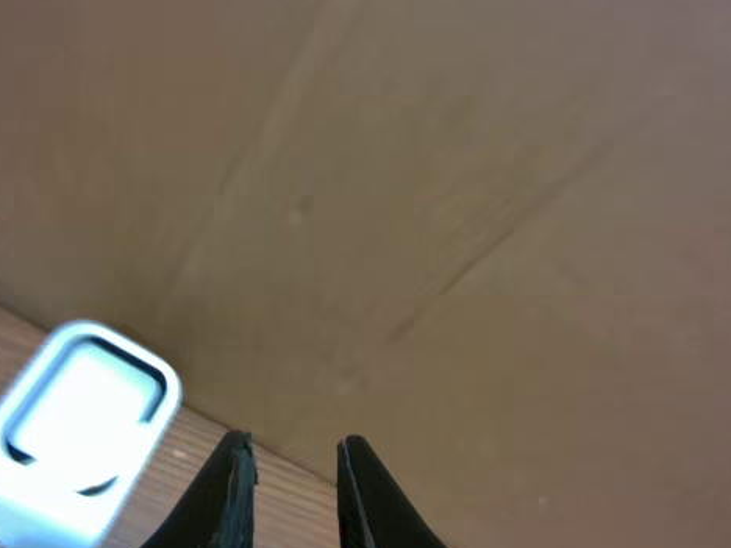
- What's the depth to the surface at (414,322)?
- 344mm
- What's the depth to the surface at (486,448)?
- 414mm
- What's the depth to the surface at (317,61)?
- 248mm
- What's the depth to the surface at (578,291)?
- 310mm
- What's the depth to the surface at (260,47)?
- 247mm
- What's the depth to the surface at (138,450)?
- 301mm
